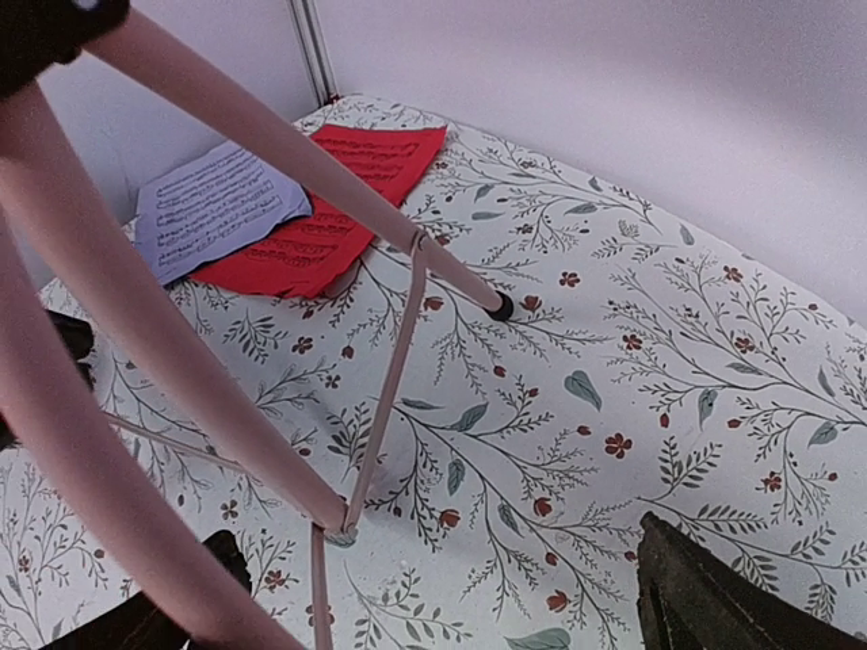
**need to line up on the pink tripod music stand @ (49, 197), how much each way**
left: 7.1 cm / up: 8.2 cm

**I want to know the distance between the gripper fingertips and the red page.**
36.2 cm

**Up or down in my own frame, to aim at the tripod leg @ (142, 50)?**
up

**Is the tripod leg @ (142, 50) to your left, gripper-wise? Answer yes or no.**
yes

**Compute the distance along the gripper's forward axis from the finger tips to the tripod leg @ (142, 50).**
3.5 cm

